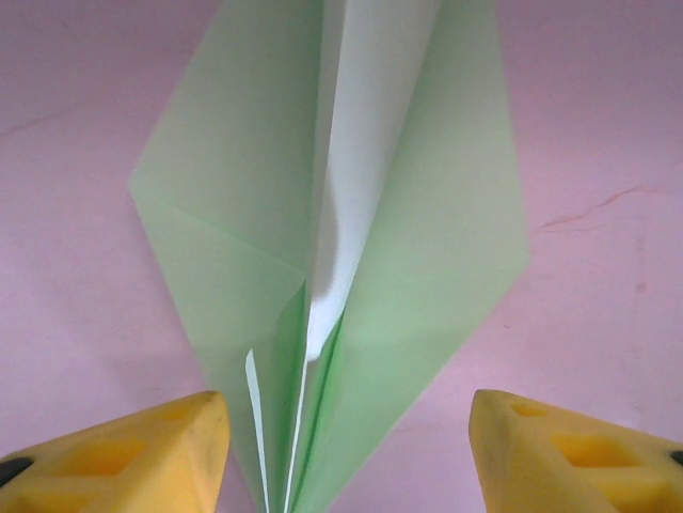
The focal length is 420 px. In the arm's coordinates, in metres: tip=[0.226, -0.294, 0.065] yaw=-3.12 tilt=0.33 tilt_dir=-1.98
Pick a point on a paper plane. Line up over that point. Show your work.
Paper plane: pixel (427, 213)
Spot straight below the gripper: (328, 341)
Gap right in the picture ≈ 0.034 m
Gap up in the picture ≈ 0.041 m
Picture right, in the arm's axes = (cos(yaw), sin(yaw)) = (cos(-3.12), sin(-3.12)) = (-1.000, -0.022)
Picture up, in the arm's axes = (-sin(yaw), cos(yaw)) = (0.022, -1.000)
Move = gap right × picture right + gap up × picture up = 0.034 × (-1.000, -0.022) + 0.041 × (0.022, -1.000) = (-0.033, -0.042) m
Goal = tip + move = (0.226, -0.294) + (-0.033, -0.042) = (0.193, -0.336) m
Distance to move = √((-0.033)² + (-0.042)²) = 0.053 m
Already lined up (within 0.02 m)? 0.053 ≥ 0.02, so no
